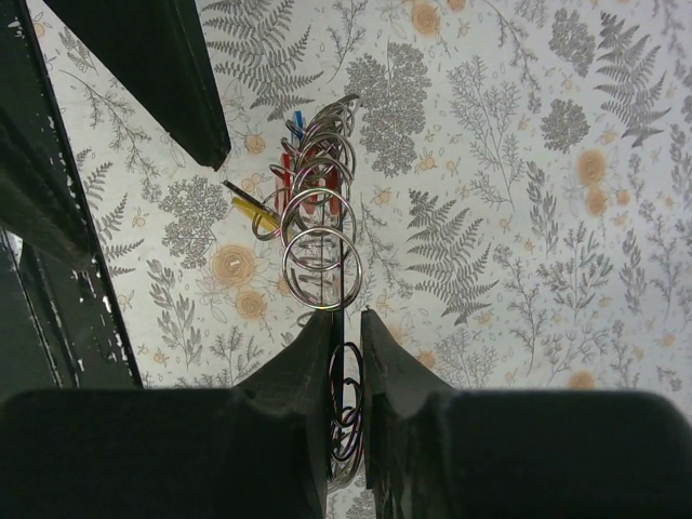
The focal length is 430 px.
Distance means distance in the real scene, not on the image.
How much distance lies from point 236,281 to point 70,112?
0.202 metres

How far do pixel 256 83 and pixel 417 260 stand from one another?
0.234 m

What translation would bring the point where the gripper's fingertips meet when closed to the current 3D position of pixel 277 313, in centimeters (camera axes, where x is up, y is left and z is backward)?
(-3.0, 7.1, -27.0)

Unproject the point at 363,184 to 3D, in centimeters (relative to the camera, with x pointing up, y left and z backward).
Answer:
(8.0, -1.4, -42.5)

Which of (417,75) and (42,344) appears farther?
(417,75)

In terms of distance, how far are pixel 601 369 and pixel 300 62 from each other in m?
0.497

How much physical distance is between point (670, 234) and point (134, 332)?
62.2cm

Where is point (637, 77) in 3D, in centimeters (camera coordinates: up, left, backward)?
(21.7, -33.4, -48.5)

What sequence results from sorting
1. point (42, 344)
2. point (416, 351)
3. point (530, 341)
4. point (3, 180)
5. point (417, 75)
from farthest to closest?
1. point (530, 341)
2. point (416, 351)
3. point (417, 75)
4. point (42, 344)
5. point (3, 180)

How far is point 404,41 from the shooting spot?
419 millimetres

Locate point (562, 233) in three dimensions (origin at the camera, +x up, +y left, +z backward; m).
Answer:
(0.036, -0.245, -0.485)

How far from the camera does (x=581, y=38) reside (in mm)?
463

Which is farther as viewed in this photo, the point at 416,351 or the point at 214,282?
the point at 416,351

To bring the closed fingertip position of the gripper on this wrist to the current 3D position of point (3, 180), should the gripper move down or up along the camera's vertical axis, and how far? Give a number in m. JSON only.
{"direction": "up", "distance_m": 0.034}

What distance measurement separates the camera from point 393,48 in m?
0.417

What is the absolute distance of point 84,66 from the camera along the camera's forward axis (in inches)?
14.11

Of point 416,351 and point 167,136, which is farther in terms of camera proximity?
point 416,351

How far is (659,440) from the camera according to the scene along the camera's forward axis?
0.104 ft

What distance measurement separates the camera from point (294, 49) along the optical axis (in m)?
0.396

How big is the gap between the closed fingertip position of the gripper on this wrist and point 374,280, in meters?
0.291

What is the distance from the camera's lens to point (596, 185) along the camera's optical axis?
1.601 feet

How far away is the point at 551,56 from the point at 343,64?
23.5cm

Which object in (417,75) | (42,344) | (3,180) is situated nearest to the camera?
(3,180)

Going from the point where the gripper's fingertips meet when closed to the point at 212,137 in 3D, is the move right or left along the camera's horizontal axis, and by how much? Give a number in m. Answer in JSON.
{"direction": "left", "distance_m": 0.038}

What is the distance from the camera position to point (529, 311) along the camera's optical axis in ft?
1.594

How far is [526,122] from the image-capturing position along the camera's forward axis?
45.9 centimetres

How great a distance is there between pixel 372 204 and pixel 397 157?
55 millimetres
